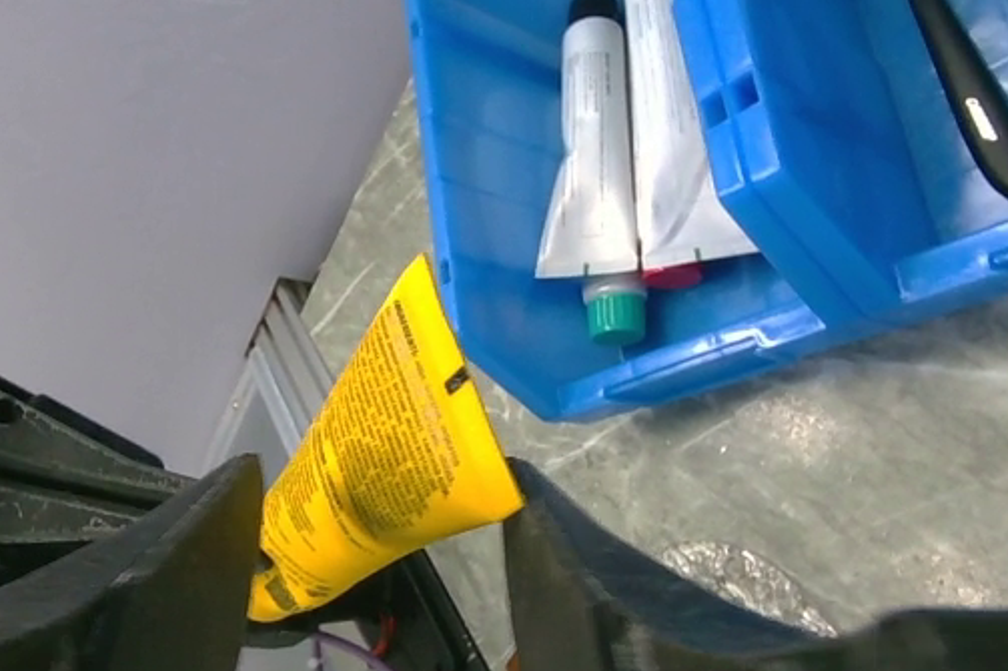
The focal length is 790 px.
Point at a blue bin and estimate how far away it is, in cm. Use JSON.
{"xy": [844, 169], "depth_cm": 26.1}
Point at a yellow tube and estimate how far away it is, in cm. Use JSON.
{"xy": [399, 469], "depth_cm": 13.6}
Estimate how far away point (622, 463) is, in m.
0.41
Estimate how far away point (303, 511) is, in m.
0.17
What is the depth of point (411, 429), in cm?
13.3
